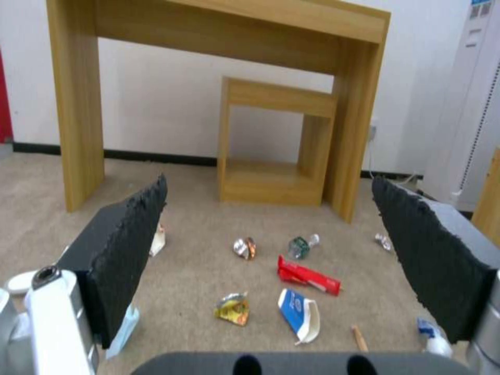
Which object, the crushed can or the blue-white carton at (301, 314), has more distance to the camera?
Answer:
The crushed can.
So how far away from us is the yellow wrapper in this picture, in cm? A rough figure will do.
Answer:
70 centimetres.
What is the longest measurement of the yellow wrapper, in cm? A rough figure will do.
Answer:
10 centimetres.
Judging from the image, how far is the small bottle from the crushed can, in cm? A rough figure will do.
Answer:
22 centimetres.
Where along the depth axis is the small bottle, counting from the camera, in cm? A rough figure will do.
Answer:
98 centimetres.
